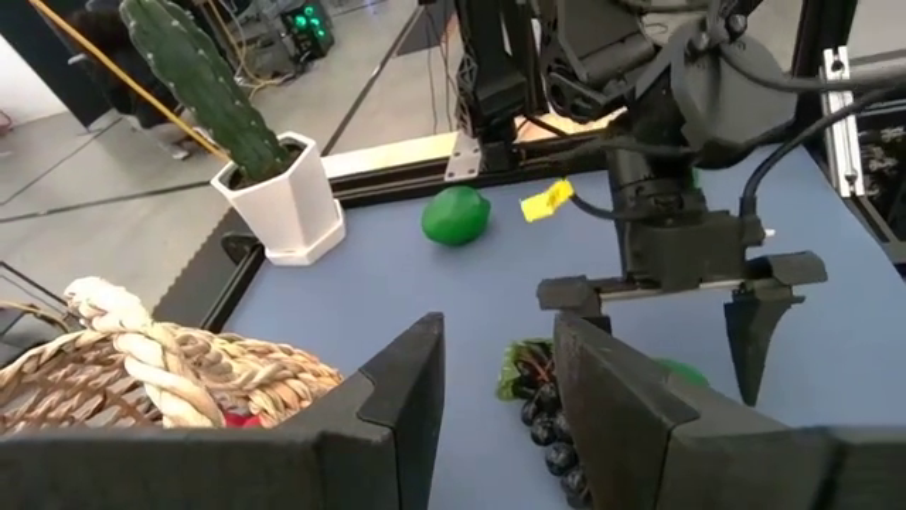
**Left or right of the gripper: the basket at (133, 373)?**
Left.

